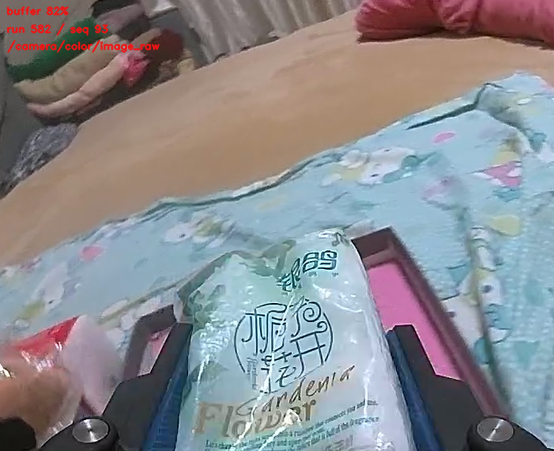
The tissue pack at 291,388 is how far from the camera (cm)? 9.5 centimeters.
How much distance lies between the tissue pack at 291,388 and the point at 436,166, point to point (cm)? 43.6 centimeters.
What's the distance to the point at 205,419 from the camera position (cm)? 9.5 centimeters.
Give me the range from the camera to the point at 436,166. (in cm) 48.8 centimeters.
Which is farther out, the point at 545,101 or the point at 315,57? The point at 315,57.
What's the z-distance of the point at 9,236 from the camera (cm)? 88.2 centimeters.
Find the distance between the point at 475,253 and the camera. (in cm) 31.8 centimeters.
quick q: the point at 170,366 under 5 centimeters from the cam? No.
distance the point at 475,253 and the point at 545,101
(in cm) 27.1 centimeters.
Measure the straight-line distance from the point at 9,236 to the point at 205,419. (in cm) 94.5 centimeters.
